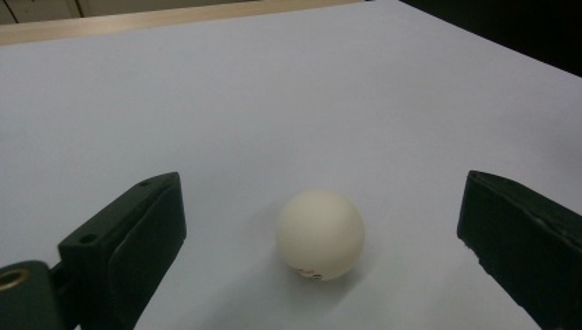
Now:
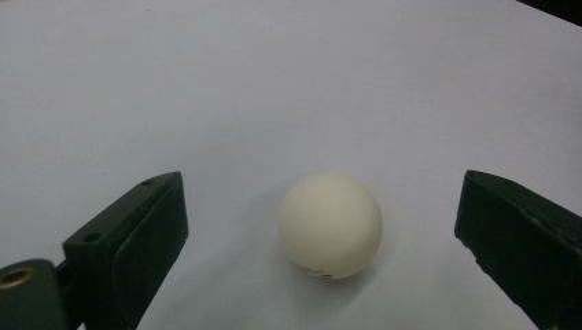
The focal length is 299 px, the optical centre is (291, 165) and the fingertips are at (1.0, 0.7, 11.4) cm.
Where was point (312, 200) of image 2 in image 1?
[304, 210]
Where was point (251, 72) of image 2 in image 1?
[250, 103]
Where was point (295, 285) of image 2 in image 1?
[289, 287]
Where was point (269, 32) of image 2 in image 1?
[268, 68]
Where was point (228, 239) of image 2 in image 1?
[227, 249]
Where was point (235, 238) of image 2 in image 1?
[234, 248]
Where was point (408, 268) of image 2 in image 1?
[391, 274]
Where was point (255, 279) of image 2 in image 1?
[252, 283]
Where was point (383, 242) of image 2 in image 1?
[367, 250]
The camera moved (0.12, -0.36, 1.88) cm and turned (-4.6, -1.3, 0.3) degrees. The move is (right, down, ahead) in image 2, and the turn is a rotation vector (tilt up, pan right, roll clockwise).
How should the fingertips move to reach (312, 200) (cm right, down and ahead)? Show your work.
Same point in image 1: (304, 210)
Lens distortion: small
Without the rotation = (304, 210) rotated by (4.6, 1.3, -0.3) degrees = (311, 186)
Disparity in y = 186 - 200 = -14 px
Pixels from centre = 186 - 165 = 21 px
Depth = (focal length * move down - pixels from centre * move ahead) / disparity = (299 * (-0.36) - 21 * 1.88) / (-14) = (-107.64 - 39.48) / (-14) = -147.12 / (-14) = 10.5 cm
Right of the camera = (x - centre x) * depth / focal length = (312 - 291) * 10.5 / 299 = 0.7 cm
Down from the camera = (y - centre y) * depth / focal length = (200 - 165) * 10.5 / 299 = 1.2 cm
From the fingertips = (right, down, depth) - fingertips = (0.7, 1.2, 10.5) - (1.0, 0.7, 11.4) = (-0.3, 0.5, -0.9) cm
Would the fingertips close on that exact spot? yes
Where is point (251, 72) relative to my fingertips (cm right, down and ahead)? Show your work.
Same point in image 1: (250, 103)
Lens distortion: small
Without the rotation = (250, 103) rotated by (4.6, 1.3, -0.3) degrees = (256, 78)
Disparity in y = 78 - 72 = 6 px, too small to triangulate
Depth by eye ≈ 20.7 cm
Right of the camera = (x - centre x) * depth / focal length = (251 - 291) * 20.7 / 299 = -2.8 cm
Down from the camera = (y - centre y) * depth / focal length = (72 - 165) * 20.7 / 299 = -6.4 cm
From the fingertips = (right, down, depth) - fingertips = (-2.8, -6.4, 20.7) - (1.0, 0.7, 11.4) = (-3.8, -7.1, 9.3) cm
Would the fingertips close on that exact spot? no
